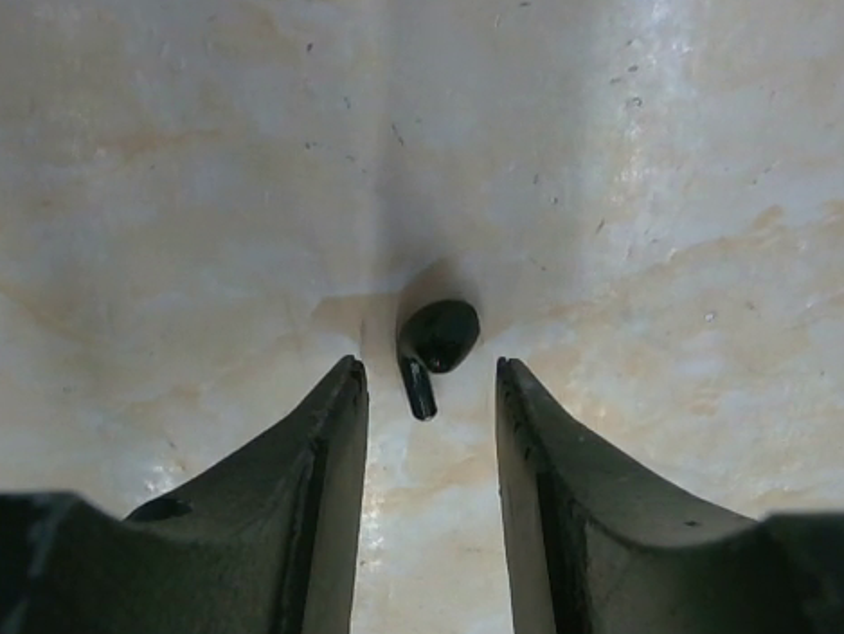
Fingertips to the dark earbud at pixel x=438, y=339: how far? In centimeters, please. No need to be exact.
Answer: 1 cm.
